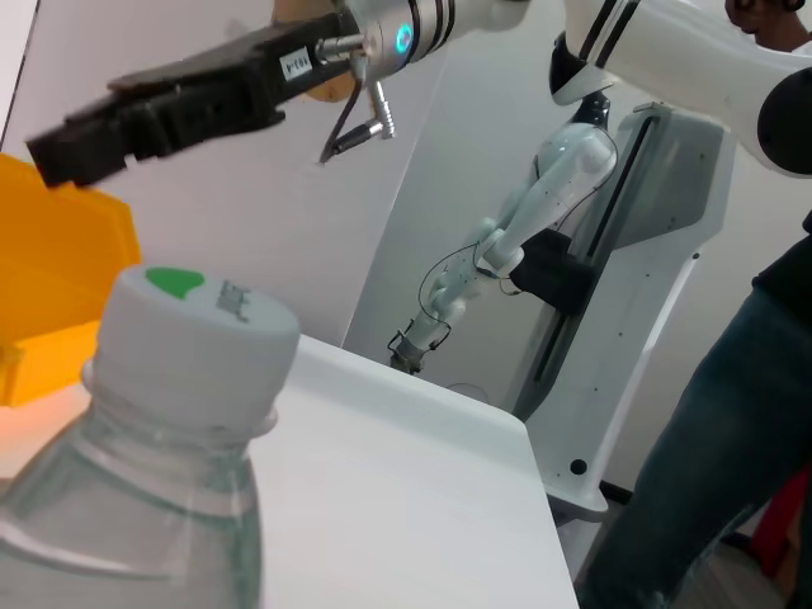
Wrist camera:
Input: At what distance from the camera does the cap @ [197, 333] appear? Answer in centimeters. Number only.
Output: 11.9
Input: Edge to edge, how wide is the cap @ [197, 333]? Answer in centimeters. Number only.
Output: 3.1
